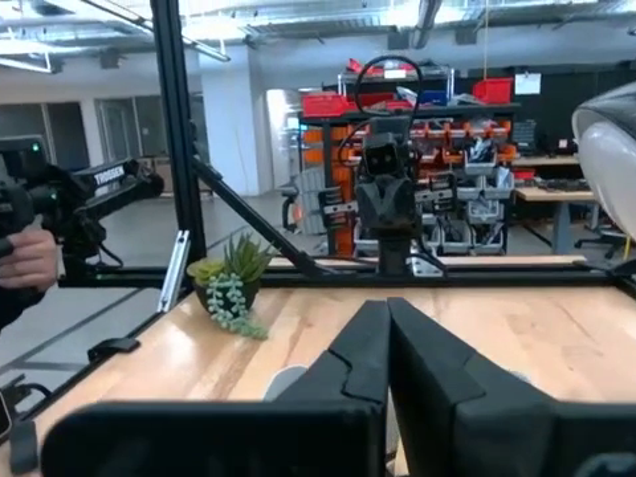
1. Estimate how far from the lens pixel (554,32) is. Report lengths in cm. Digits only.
433.3
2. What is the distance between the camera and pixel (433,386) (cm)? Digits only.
6.3
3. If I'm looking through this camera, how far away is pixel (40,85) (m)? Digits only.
5.064
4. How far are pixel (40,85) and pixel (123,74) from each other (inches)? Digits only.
37.5
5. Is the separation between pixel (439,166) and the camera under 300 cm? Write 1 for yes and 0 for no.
1
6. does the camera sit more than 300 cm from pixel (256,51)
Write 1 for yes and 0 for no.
1
